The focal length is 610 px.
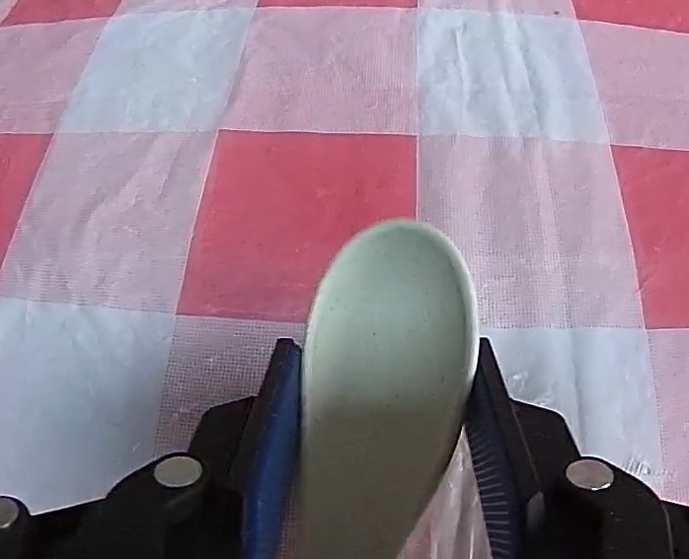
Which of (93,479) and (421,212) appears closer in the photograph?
(93,479)

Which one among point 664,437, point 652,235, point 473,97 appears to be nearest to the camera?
point 664,437

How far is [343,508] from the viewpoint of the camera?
108 millimetres

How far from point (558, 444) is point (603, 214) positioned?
85mm

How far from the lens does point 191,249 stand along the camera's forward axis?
153 millimetres

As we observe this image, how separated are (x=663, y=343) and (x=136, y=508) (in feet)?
0.396

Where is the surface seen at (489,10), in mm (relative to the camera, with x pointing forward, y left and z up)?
(192, -50, 93)

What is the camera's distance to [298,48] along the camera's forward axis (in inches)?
7.32

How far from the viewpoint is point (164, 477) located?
3.11 inches

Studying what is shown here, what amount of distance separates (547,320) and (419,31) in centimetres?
10.7

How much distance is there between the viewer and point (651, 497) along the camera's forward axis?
0.231 ft

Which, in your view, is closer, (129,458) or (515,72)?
(129,458)

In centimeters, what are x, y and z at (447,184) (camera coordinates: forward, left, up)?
(15.8, -2.7, 2.5)

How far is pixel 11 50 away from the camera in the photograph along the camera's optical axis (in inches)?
7.83

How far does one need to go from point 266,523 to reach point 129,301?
82 mm

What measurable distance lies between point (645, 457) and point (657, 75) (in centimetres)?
12.6

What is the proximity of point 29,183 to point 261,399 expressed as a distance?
11.6 centimetres

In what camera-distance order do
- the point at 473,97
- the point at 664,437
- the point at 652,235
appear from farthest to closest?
1. the point at 473,97
2. the point at 652,235
3. the point at 664,437

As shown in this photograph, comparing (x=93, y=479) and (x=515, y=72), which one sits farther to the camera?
(x=515, y=72)

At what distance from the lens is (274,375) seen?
0.355 feet

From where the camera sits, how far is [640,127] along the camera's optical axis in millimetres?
164

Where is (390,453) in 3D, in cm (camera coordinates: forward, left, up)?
(11.1, -0.8, -3.3)

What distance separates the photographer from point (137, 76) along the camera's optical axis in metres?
0.185
